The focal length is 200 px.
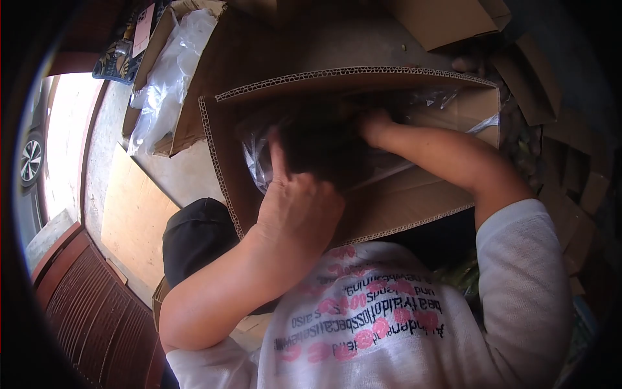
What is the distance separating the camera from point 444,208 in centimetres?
23.1

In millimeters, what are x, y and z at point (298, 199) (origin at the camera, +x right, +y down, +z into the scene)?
(-22, 5, 161)

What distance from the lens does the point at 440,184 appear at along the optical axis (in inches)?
12.26

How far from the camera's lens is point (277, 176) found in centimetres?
17.8

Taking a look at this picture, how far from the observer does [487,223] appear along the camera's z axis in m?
0.139

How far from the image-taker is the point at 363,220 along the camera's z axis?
23.2cm

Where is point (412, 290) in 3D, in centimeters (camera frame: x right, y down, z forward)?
(9.1, 10.3, 17.9)

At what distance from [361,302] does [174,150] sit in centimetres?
42.6

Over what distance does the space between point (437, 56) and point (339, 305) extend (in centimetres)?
81.9

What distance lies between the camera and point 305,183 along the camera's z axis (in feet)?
0.564

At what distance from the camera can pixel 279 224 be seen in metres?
0.144

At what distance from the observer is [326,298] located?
0.214 meters

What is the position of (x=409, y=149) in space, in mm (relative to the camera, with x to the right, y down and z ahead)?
(119, -62, 260)

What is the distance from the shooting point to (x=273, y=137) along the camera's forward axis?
19.7 cm
